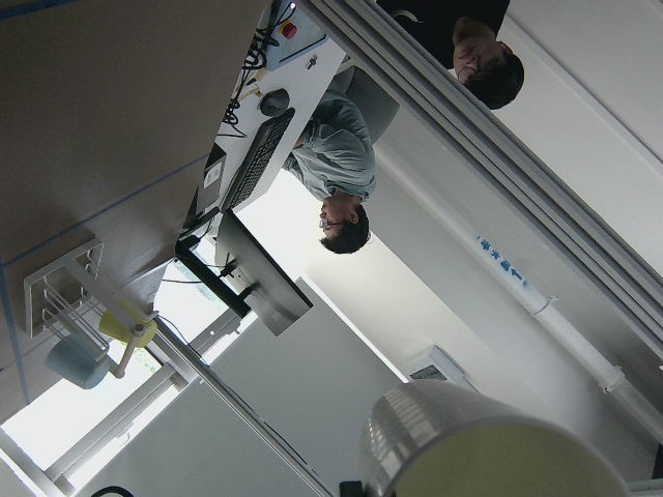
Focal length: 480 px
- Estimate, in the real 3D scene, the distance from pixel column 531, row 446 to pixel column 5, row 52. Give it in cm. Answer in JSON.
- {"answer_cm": 47.9}
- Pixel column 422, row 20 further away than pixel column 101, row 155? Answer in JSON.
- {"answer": true}
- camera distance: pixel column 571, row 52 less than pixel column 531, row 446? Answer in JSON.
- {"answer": false}
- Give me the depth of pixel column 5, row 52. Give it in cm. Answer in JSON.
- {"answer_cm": 39.9}
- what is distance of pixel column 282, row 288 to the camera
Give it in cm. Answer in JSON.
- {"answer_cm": 118.7}
